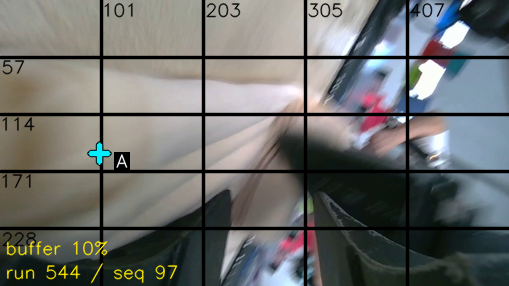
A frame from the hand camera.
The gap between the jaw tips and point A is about 9.3 cm.
